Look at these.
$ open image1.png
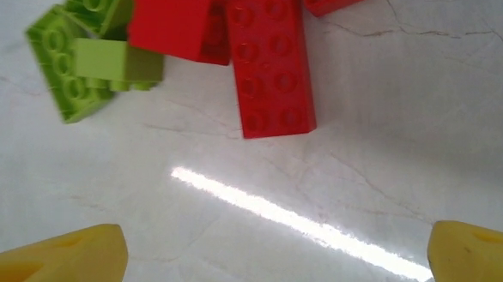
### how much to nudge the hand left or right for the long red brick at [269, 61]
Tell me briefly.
Best guess: 0.002 m left.

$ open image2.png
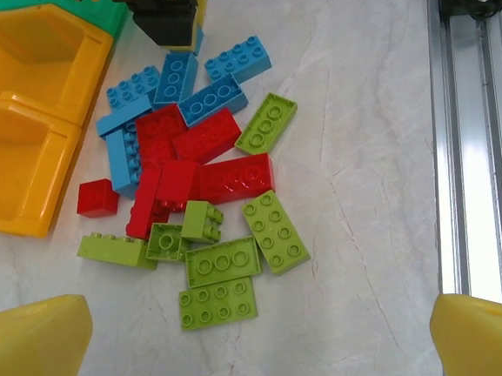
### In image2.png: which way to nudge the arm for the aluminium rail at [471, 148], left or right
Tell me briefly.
Right, I think.

